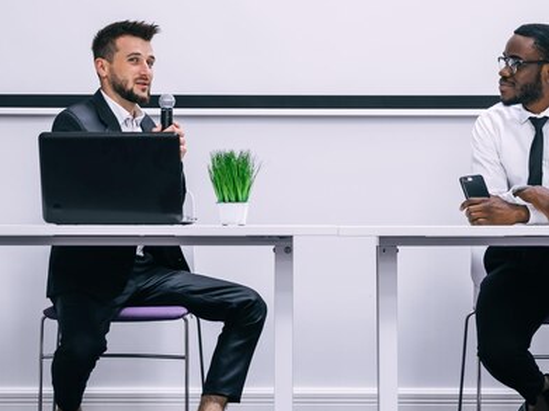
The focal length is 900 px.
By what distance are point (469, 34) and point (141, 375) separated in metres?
1.82

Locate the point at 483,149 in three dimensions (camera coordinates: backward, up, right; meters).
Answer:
(-3.01, 0.19, 0.70)

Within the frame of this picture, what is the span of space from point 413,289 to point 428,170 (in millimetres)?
466

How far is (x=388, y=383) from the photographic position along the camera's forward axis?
2428 millimetres

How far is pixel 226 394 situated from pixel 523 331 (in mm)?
904

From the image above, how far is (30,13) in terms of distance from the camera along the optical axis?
136 inches

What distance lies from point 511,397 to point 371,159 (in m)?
1.06

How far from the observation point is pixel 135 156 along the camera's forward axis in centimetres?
229

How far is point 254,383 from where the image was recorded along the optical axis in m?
3.50

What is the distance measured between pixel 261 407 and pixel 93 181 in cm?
150

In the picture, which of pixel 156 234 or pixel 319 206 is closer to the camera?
pixel 156 234

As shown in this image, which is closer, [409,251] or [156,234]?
[156,234]

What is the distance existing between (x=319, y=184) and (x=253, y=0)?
0.75 m

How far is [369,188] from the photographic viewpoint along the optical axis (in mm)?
3485

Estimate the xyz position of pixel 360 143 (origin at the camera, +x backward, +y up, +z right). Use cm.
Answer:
(-348, 24, 33)

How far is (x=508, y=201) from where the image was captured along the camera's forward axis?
2.81 metres

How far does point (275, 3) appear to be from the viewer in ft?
11.4

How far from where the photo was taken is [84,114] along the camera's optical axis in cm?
290

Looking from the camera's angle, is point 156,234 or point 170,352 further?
point 170,352

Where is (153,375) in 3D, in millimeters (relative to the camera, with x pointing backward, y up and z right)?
(-3494, -656, -466)

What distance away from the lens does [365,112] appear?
3450 mm
